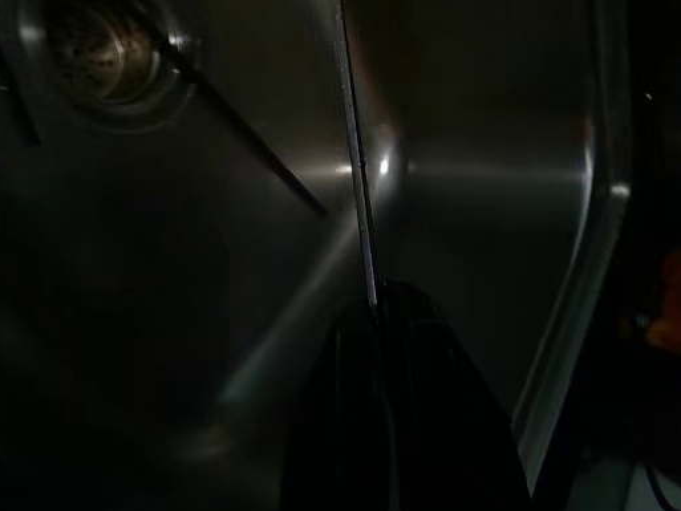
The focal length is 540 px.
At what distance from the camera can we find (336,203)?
1.445 feet

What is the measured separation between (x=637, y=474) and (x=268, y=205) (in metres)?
0.37

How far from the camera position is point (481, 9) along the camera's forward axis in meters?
0.36

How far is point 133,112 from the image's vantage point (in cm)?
32.1

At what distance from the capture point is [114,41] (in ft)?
1.02

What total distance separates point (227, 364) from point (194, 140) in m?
0.16

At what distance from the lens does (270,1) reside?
0.36 m

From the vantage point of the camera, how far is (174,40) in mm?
332

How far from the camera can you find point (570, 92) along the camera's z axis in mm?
368

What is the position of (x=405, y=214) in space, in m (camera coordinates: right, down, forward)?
(0.056, -0.036, 0.450)

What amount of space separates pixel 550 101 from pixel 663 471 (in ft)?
1.03

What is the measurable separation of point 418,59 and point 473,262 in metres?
0.16

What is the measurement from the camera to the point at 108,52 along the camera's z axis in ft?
1.01

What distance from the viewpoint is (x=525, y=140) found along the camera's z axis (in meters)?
0.40

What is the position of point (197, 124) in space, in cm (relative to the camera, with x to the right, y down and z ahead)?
(-9.6, -8.9, 35.1)

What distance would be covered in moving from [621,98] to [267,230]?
26.6 centimetres

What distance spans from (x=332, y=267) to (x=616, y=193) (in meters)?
0.22

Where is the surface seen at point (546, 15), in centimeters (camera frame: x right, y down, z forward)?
(13.6, -15.9, 34.0)
